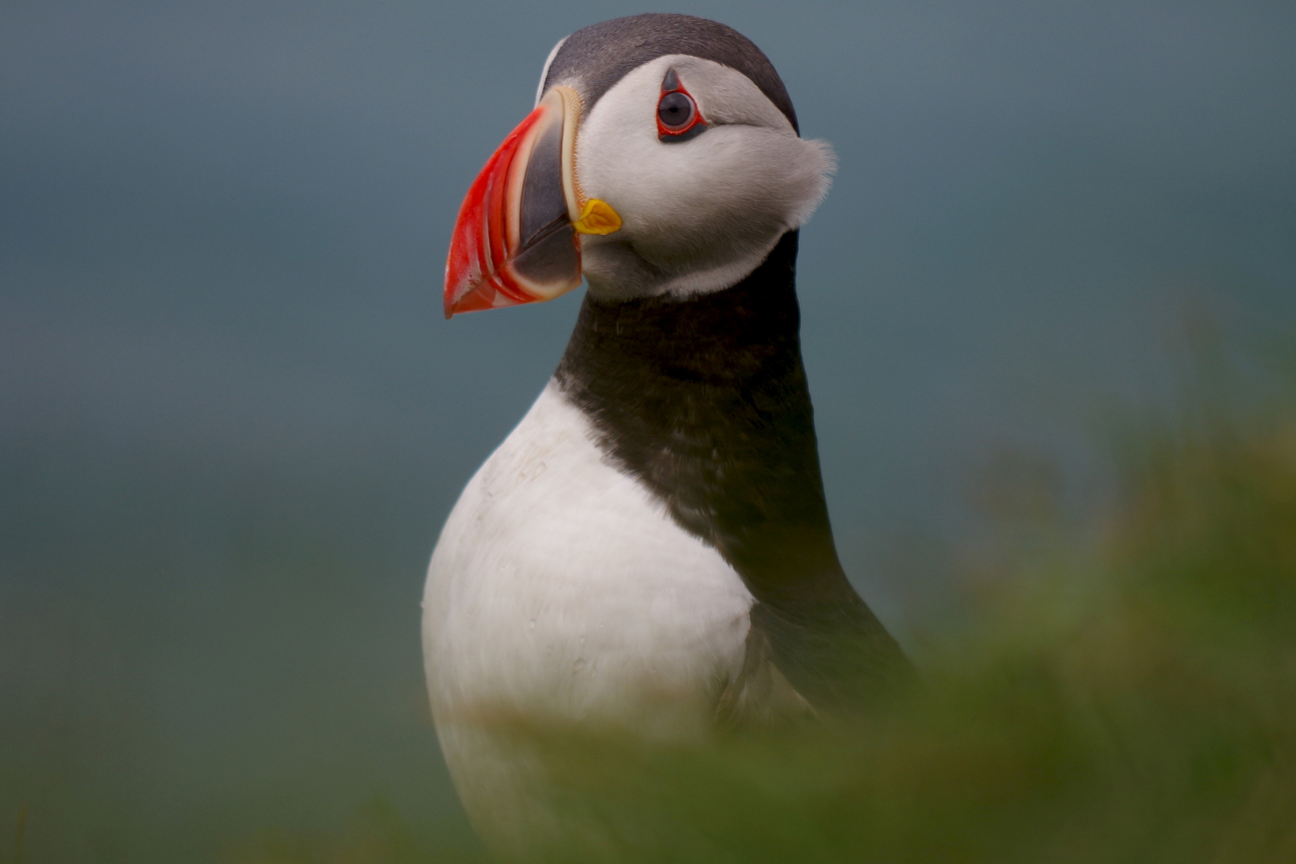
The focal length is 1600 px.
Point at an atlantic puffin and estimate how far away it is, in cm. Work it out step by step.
Pixel: (646, 426)
Endpoints: (534, 840), (671, 19)
Span in pixels = sqrt((671 - 534)^2 + (840 - 19)^2) = 832 px
Actual span ≈ 18.5 cm
Depth = focal length * actual span / span in pixels = 1600 * 18.5 / 832 = 35.6 cm
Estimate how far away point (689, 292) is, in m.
0.366
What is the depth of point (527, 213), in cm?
35.2
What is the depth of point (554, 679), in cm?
33.7
